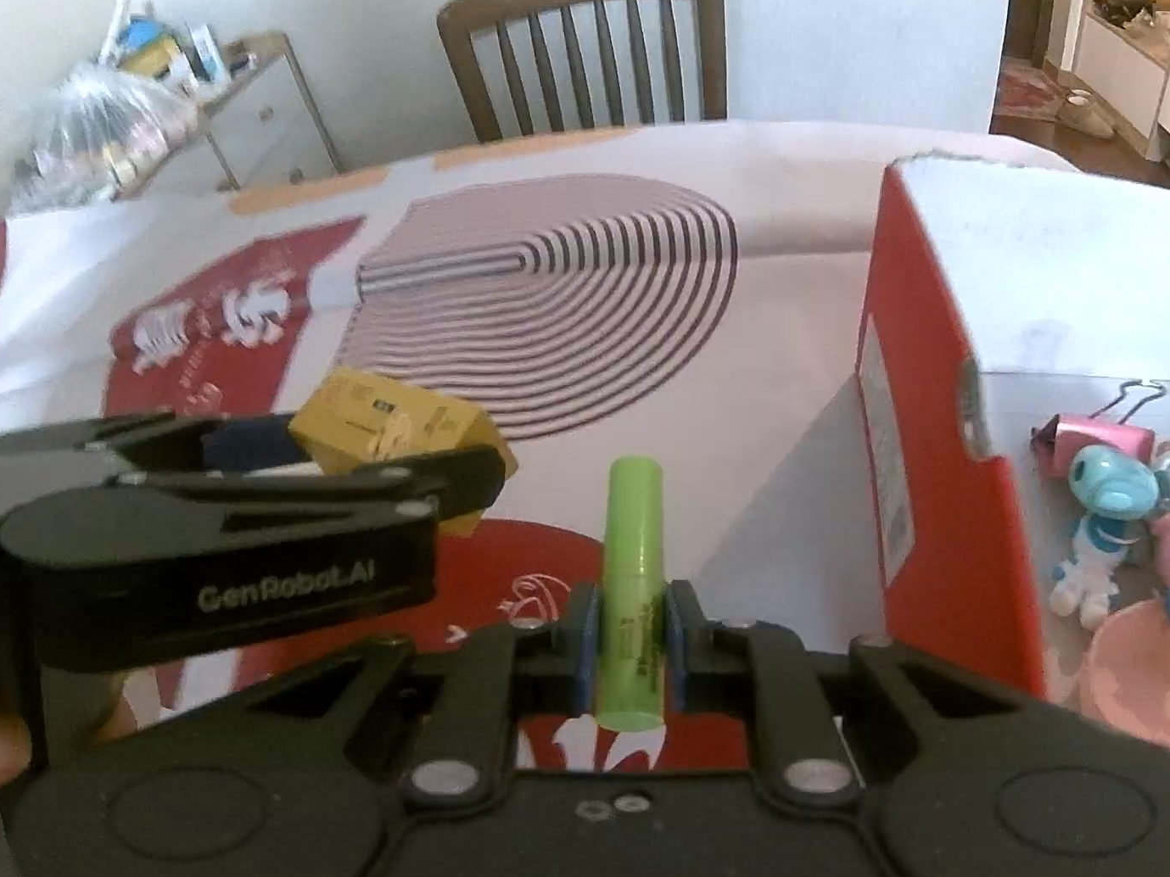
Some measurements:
Depth comparison of the yellow box @ column 357, row 418 and the green marker: the farther is the yellow box.
The breadth of the green marker is about 13 millimetres.
